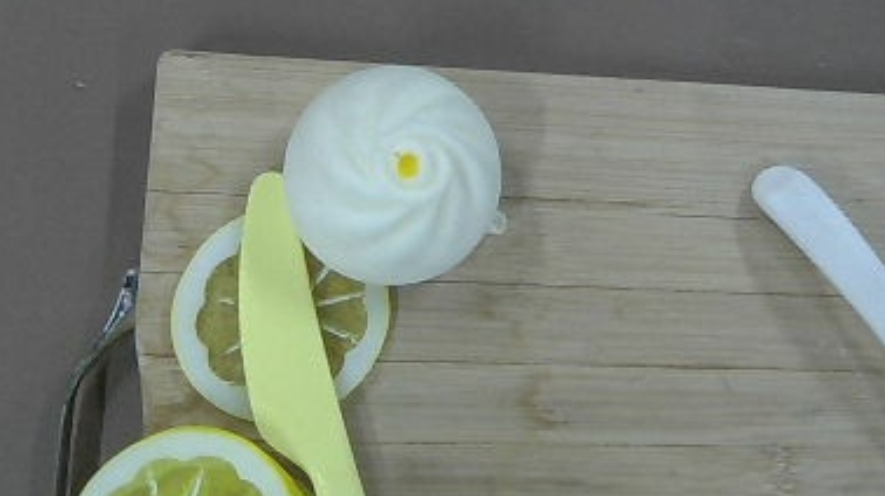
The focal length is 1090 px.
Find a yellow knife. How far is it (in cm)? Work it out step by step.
Location: (293, 403)
Opposite edges: (263, 433), (339, 410)
Size in the image = sqrt((339 - 263)**2 + (433 - 410)**2) = 79 px
True size ~ 2.1 cm
Distance = focal length * true size / size in the image = 1090 * 2.1 / 79 = 29.0 cm
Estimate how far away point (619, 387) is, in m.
0.319
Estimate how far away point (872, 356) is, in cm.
33.5
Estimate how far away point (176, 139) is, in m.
0.308
